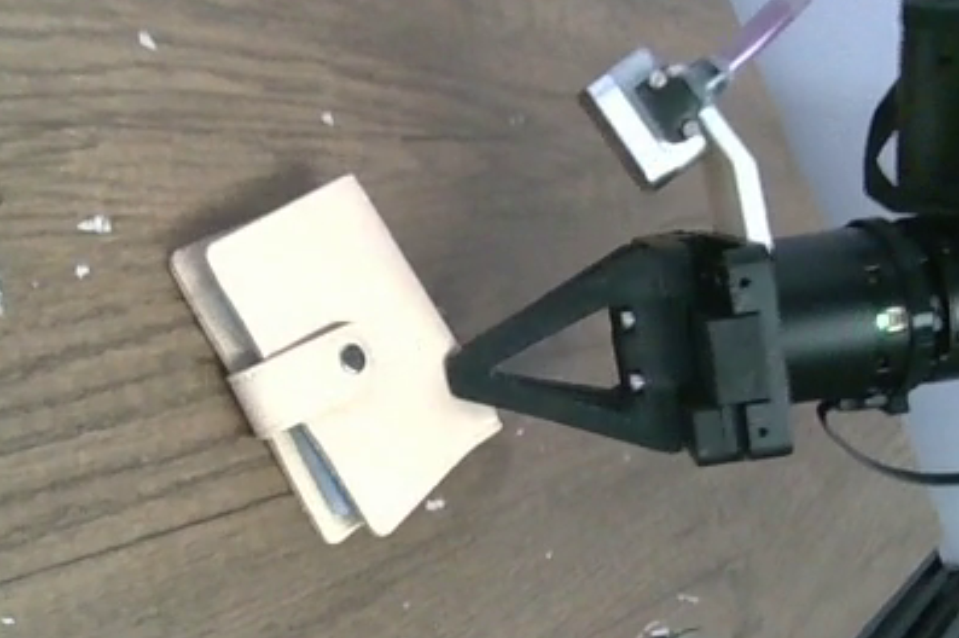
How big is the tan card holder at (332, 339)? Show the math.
Physical size ≈ 10.4 cm
Edge pixels: (261, 218), (420, 503)
Apparent size = sqrt((420 - 261)^2 + (503 - 218)^2) = 326 px
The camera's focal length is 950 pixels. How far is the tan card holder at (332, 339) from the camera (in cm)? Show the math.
Depth = focal length * physical size / apparent size = 950 * 10.4 / 326 = 30.3 cm
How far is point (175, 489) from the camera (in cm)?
27.0
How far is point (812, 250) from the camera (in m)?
0.304
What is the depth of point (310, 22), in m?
0.375
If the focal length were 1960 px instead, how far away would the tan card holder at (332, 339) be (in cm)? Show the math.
Depth = focal length * physical size / apparent size = 1960 * 10.4 / 326 = 62.5 cm
